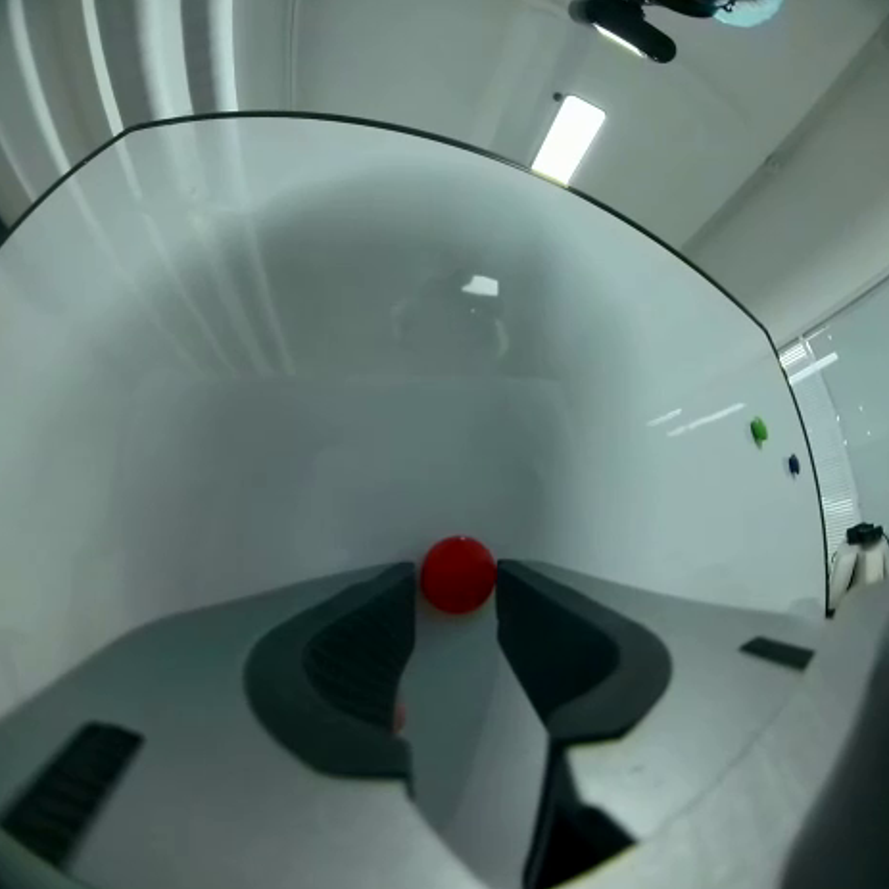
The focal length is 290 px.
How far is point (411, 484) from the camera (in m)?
0.117
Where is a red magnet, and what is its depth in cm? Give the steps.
Location: (457, 571)
Opposite edges: (432, 548), (484, 600)
Apparent size = √((484 − 432)² + (600 − 548)²) = 74 px
Real size ≈ 2.5 cm
Distance = focal length × real size / apparent size = 290 × 2.5 / 74 = 9.8 cm
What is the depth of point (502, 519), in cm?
12.2
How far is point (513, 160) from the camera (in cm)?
27.8
